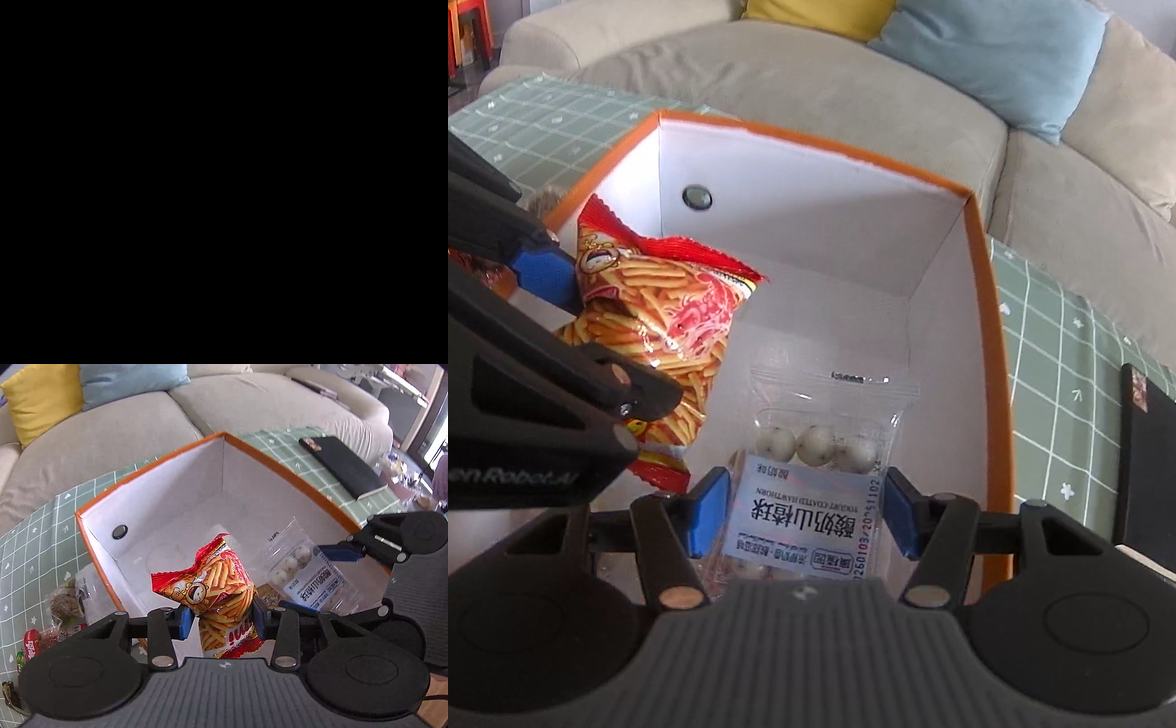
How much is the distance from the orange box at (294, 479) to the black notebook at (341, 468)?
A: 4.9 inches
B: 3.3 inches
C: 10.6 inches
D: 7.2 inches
C
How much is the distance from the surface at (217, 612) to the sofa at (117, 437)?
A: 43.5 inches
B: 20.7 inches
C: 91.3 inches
B
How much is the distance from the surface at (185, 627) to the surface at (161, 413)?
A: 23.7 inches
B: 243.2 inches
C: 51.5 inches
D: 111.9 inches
A
